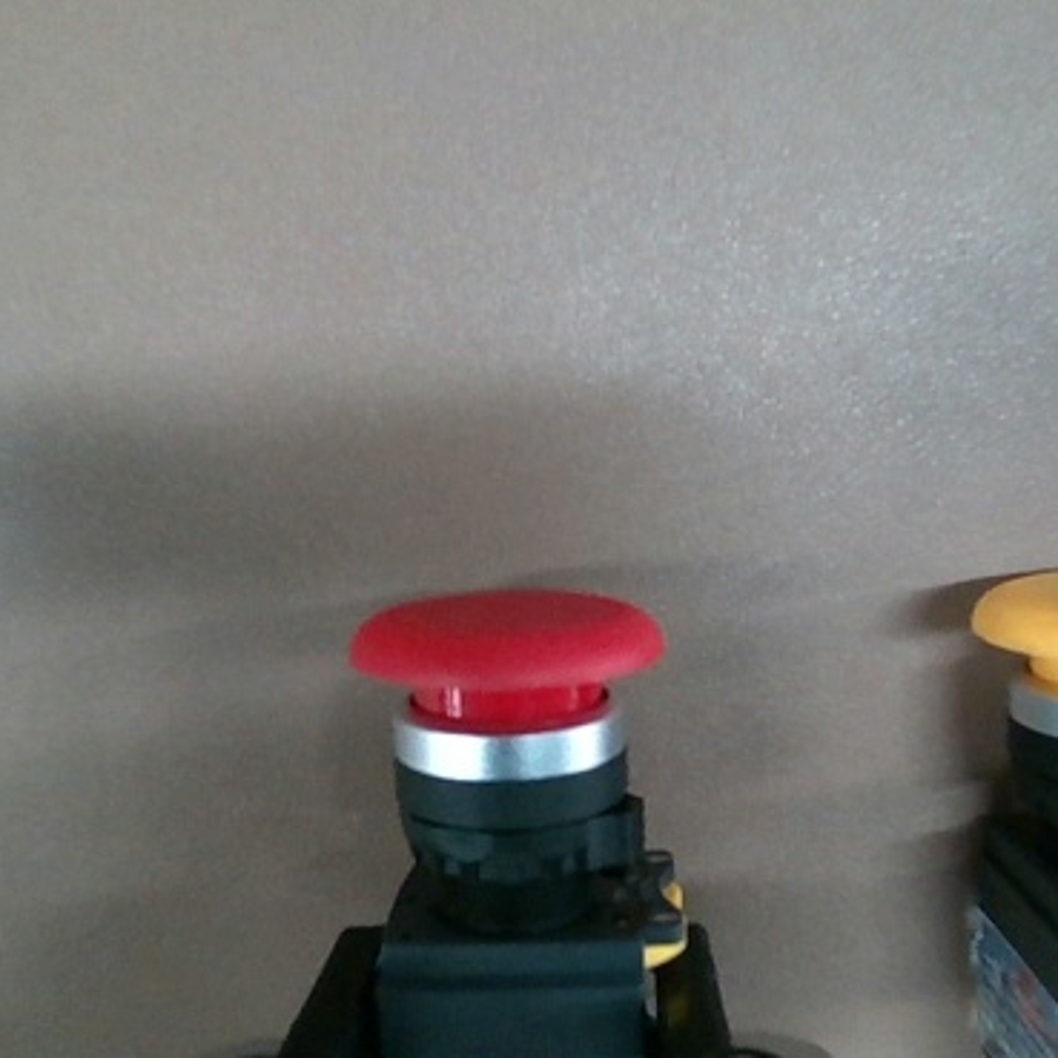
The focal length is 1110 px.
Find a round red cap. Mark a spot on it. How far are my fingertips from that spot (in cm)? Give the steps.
Where the fingertips would meet: at (521, 984), depth: about 16.4 cm
Round red cap: at (488, 660), depth: about 12.8 cm
Ahead = object depth - fingertip depth = 12.8 - 16.4 = -3.6 cm
Right of the fingertips: about -0.1 cm
Down from the fingertips: about -5.1 cm
Total distance = sqrt(ahead^2 + right^2 + down^2) = sqrt((-3.6)^2 + (-0.1)^2 + (-5.1)^2) = 6.2 cm
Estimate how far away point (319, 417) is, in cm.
15.8
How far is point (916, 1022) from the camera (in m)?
0.177
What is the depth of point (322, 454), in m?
0.159
